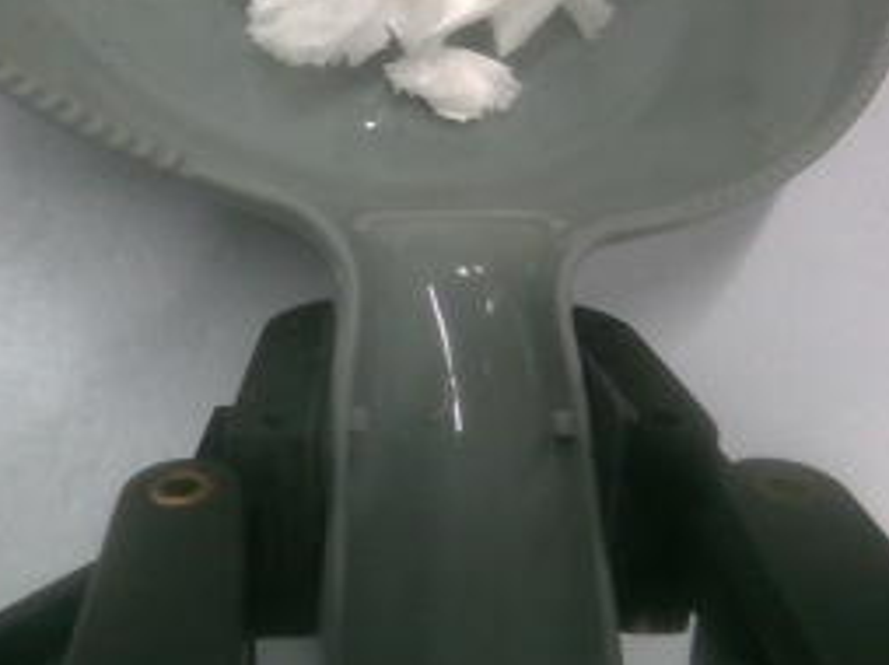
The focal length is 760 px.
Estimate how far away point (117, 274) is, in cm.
11.5
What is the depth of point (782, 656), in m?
0.054
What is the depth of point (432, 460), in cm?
7.5
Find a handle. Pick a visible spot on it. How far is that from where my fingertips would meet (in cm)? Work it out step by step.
Where the fingertips would meet: at (432, 369), depth ≈ 11.4 cm
Handle: at (467, 607), depth ≈ 6.8 cm
Forward = object depth - fingertip depth = 6.8 - 11.4 = -4.6 cm
Right of the fingertips ≈ -0.1 cm
Down from the fingertips ≈ 1.9 cm
Total distance = sqrt(forward^2 + right^2 + down^2) = sqrt((-4.6)^2 + (-0.1)^2 + 1.9^2) = 5.0 cm
